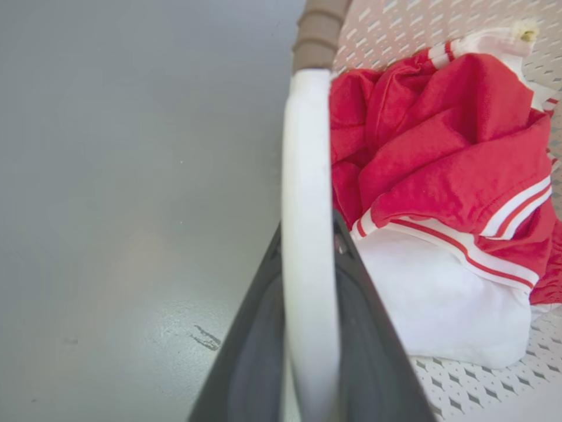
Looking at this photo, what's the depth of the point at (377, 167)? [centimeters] It's roughly 15.5 centimeters from the lens.
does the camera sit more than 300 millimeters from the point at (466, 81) no
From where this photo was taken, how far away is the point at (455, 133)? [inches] 5.8 inches or so.
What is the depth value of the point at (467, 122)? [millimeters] Close to 151 millimeters.
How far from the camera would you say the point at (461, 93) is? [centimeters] Roughly 15.1 centimeters from the viewpoint.
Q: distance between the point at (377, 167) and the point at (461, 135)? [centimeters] ~5.0 centimeters
